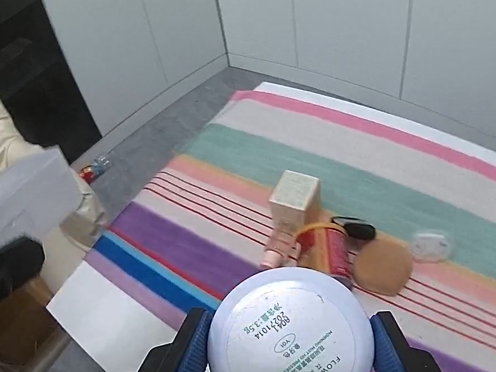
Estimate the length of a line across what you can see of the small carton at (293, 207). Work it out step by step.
Physical size ≈ 6.6 cm
Edge pixels: (288, 229), (301, 174)
Size in the image = √((301 − 288)² + (229 − 174)²) = 57 px
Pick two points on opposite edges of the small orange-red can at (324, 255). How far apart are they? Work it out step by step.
Physical size ≈ 4.9 cm
Edge pixels: (298, 259), (347, 253)
Size in the image = √((347 − 298)² + (259 − 253)²) = 49 px
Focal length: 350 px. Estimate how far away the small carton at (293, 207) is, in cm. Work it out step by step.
Depth = focal length × physical size ÷ size in the image = 350 × 6.6 ÷ 57 = 40.5 cm
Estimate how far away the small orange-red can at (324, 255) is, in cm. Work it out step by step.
Depth = focal length × physical size ÷ size in the image = 350 × 4.9 ÷ 49 = 35.0 cm
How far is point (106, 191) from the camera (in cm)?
116.1
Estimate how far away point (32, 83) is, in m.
0.874
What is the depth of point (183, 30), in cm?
129.1
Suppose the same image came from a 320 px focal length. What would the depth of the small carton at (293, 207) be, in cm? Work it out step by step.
Depth = focal length × physical size ÷ size in the image = 320 × 6.6 ÷ 57 = 37.1 cm
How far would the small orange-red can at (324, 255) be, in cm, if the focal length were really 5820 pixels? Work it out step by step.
Depth = focal length × physical size ÷ size in the image = 5820 × 4.9 ÷ 49 = 582.0 cm
